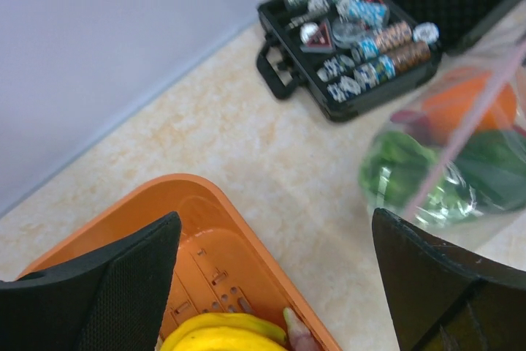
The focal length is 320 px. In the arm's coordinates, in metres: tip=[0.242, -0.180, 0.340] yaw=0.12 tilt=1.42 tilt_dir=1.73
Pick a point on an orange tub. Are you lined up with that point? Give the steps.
Orange tub: pixel (229, 278)
Where the gripper would land if lowered straight down: (324, 312)
Offset right in the image ≈ -0.129 m
Offset up in the image ≈ 0.045 m
Image right, in the arm's axes = (cos(yaw), sin(yaw)) = (cos(0.12), sin(0.12)) = (0.993, 0.120)
Image up, in the arm's axes = (-sin(yaw), cos(yaw)) = (-0.120, 0.993)
Move = offset right * image right + offset up * image up = -0.129 * (0.993, 0.120) + 0.045 * (-0.120, 0.993) = (-0.133, 0.029) m
Goal = tip + move = (0.242, -0.180) + (-0.133, 0.029) = (0.109, -0.151) m
Length of the move = sqrt((-0.133)^2 + 0.029^2) = 0.136 m
Lined up (within 0.02 m)? 0.136 >= 0.02, so no
